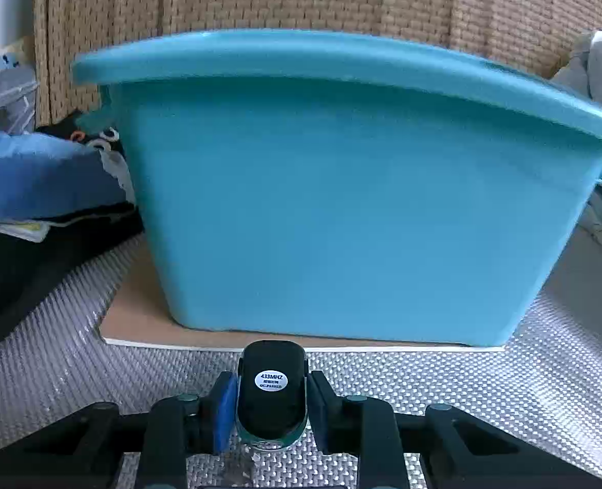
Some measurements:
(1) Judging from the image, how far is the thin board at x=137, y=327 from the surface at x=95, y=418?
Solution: 5.5 inches.
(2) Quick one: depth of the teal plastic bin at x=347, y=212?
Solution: 6.1 inches.
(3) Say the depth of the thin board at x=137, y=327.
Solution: 8.0 inches.
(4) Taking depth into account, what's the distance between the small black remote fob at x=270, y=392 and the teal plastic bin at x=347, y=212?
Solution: 3.0 inches.
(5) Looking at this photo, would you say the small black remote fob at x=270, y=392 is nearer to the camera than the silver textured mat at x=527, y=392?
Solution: Yes.
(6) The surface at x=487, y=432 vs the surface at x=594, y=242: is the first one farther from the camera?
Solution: No.
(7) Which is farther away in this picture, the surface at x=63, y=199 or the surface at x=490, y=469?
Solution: The surface at x=63, y=199.
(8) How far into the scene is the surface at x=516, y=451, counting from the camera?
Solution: 2.4 inches.
